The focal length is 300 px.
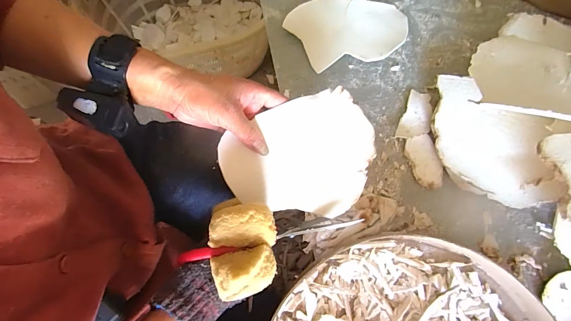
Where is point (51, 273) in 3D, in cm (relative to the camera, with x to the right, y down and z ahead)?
(-17.0, 8.2, 21.8)

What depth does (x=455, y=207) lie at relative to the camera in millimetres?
374

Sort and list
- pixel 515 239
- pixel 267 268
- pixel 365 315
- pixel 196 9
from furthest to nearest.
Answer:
pixel 196 9 > pixel 515 239 > pixel 365 315 > pixel 267 268

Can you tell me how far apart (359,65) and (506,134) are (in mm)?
208

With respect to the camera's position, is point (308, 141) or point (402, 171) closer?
point (308, 141)

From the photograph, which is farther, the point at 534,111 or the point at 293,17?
the point at 293,17

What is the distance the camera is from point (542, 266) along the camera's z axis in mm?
353

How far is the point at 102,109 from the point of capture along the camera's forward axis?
0.280m

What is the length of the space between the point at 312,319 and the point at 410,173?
0.214 metres

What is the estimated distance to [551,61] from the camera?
32.1 centimetres

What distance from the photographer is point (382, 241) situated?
1.096 ft

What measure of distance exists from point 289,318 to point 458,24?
1.605 ft

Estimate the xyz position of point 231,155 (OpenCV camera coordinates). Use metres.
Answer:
(-0.057, -0.005, 0.323)

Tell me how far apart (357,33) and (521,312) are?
40.2 centimetres

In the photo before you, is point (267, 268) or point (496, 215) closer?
point (267, 268)

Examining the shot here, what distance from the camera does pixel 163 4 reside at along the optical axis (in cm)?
108.2

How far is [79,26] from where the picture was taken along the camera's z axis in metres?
0.283

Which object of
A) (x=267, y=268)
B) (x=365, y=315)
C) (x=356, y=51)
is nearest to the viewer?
(x=267, y=268)

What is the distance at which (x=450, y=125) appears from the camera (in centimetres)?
38.5

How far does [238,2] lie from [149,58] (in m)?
0.953

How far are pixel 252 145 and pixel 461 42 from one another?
1.222 ft

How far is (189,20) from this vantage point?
108.5 centimetres

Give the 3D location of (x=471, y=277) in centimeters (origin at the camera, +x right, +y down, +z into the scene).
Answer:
(20.2, 12.7, 32.6)
